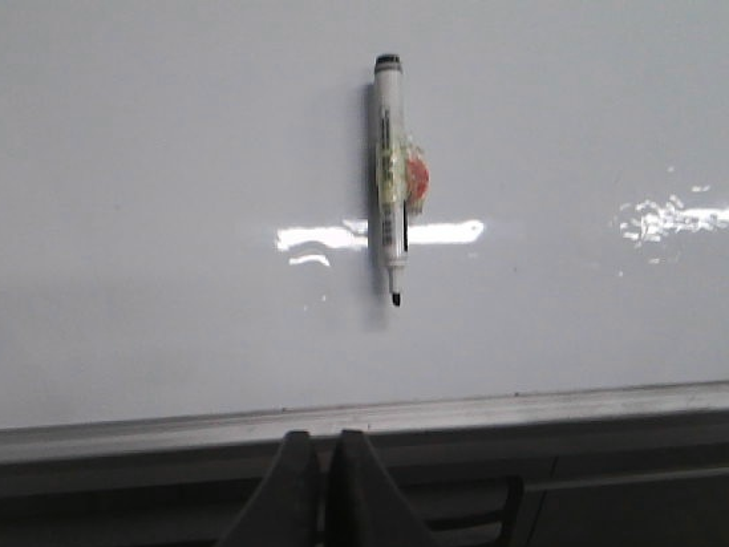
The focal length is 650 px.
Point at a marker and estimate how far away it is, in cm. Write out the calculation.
Location: (392, 140)
Endpoints: (388, 54), (395, 304)
Span in pixels = sqrt((395 - 388)^2 + (304 - 54)^2) = 250 px
Physical span: about 13.4 cm
Depth = focal length * physical span / span in pixels = 650 * 13.4 / 250 = 34.8 cm
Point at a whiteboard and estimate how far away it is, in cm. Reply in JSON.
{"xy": [137, 199], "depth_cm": 35.7}
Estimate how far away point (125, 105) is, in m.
0.355
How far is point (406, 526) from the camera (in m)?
0.082
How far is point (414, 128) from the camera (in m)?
0.376
